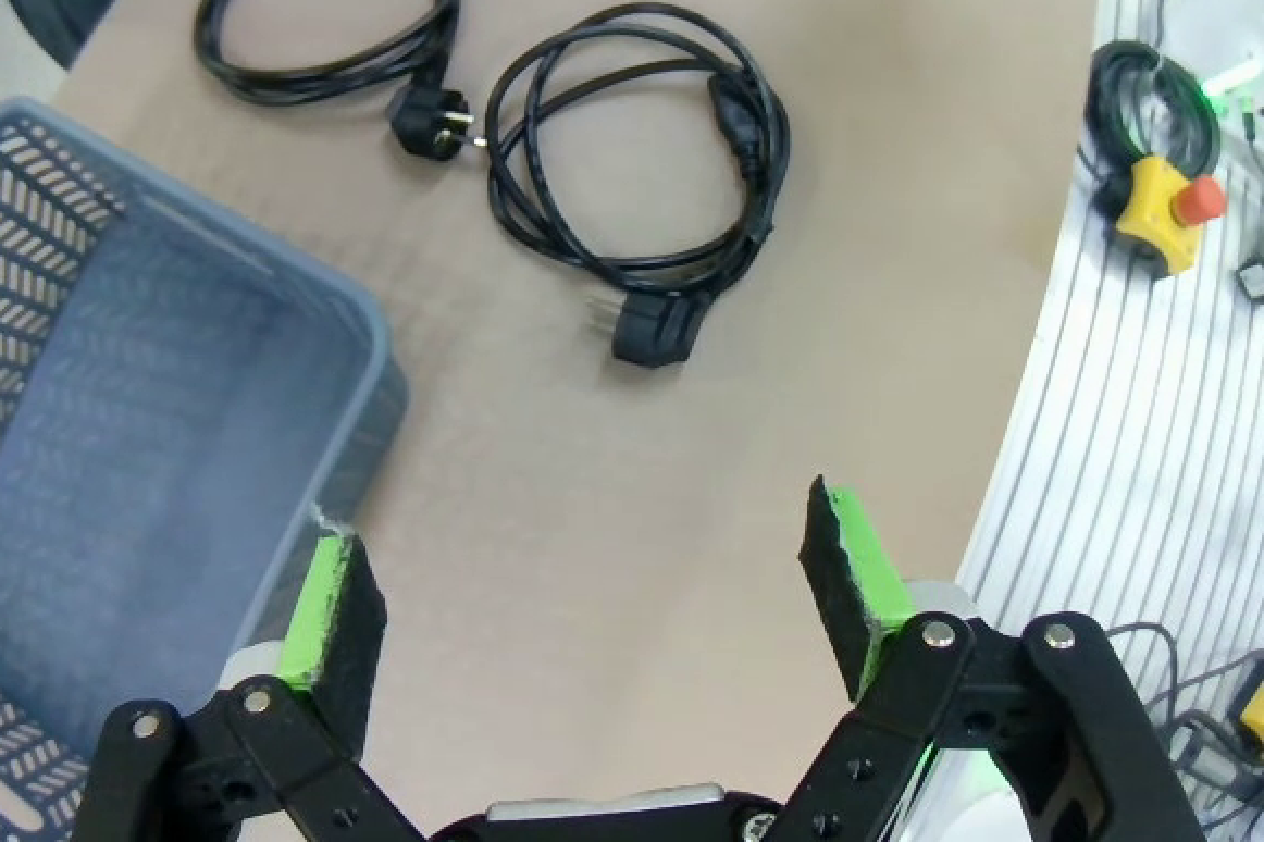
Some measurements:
### Please compare the red emergency button at (x=1199, y=203) and the basket at (x=155, y=397) and say which is nearer to the camera.
the basket

### Quick check: width of the plug at (x=431, y=120)?
roughly 4 centimetres

### Now find how far the red emergency button at (x=1199, y=203) is from the basket at (x=155, y=397).
roughly 74 centimetres

### Work out how far the plug at (x=431, y=120) is from the camera's viewpoint.
roughly 37 centimetres

